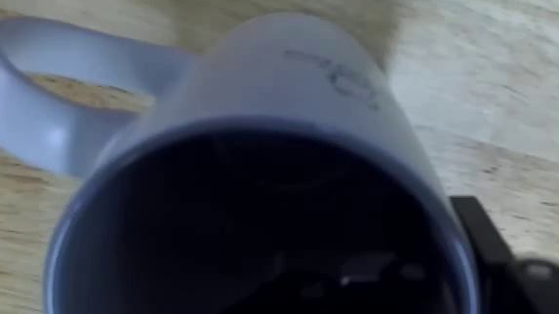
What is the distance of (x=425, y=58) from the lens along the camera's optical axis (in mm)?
245

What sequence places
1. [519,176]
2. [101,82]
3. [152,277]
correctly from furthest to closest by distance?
[519,176] → [101,82] → [152,277]

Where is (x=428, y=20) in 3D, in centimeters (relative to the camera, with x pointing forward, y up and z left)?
(24.0, 4.6, -5.1)

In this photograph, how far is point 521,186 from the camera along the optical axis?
0.859 ft

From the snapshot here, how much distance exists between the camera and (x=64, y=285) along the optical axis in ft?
0.47

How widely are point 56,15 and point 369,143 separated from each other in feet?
0.52

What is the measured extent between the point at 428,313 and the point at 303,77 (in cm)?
6.1

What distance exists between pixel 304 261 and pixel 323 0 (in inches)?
3.43

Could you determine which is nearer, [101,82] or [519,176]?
[101,82]

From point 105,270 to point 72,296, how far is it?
0.066 feet

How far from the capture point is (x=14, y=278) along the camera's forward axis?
288 millimetres

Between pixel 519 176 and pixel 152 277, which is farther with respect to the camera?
pixel 519 176

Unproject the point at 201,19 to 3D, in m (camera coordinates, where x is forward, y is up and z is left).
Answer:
(0.244, 0.047, 0.026)

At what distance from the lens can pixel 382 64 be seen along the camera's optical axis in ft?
0.81

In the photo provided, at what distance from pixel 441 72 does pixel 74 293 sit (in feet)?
0.49

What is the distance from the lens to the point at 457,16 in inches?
9.41

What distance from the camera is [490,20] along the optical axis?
0.24 meters

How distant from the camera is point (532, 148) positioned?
0.840 ft

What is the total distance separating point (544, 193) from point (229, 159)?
117 millimetres

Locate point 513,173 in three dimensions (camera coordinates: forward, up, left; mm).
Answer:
(260, -6, -86)

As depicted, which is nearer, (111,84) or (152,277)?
(152,277)

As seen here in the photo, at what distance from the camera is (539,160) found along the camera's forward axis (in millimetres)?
258

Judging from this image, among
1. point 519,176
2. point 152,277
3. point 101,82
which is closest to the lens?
point 152,277
